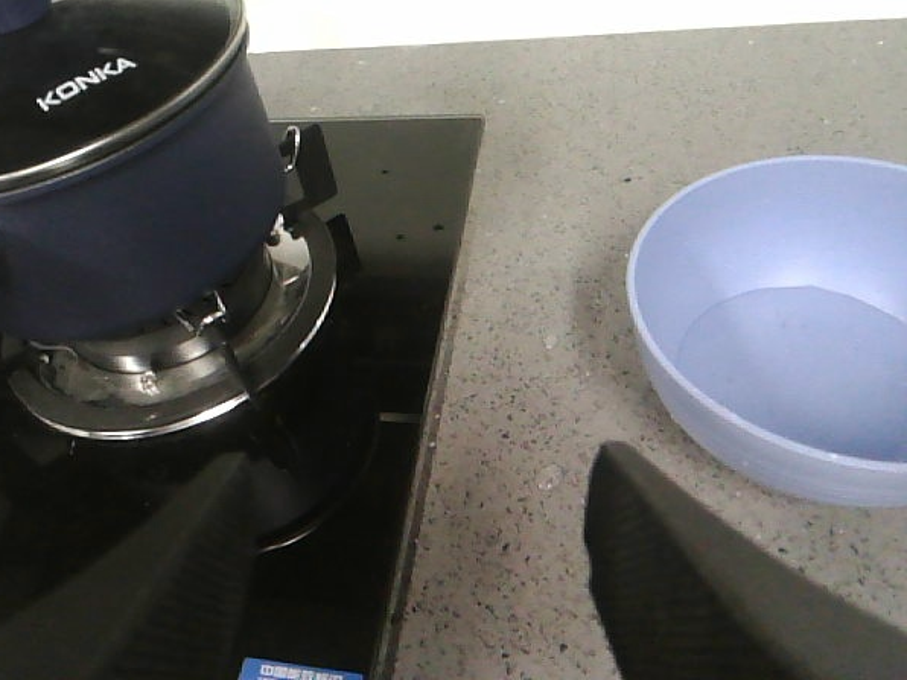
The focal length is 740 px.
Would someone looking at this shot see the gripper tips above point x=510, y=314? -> No
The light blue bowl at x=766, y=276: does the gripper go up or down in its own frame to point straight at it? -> Down
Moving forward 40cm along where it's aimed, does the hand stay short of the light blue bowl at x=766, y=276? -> No
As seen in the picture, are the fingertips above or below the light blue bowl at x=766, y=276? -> Below
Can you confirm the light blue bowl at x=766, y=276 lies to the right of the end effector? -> Yes
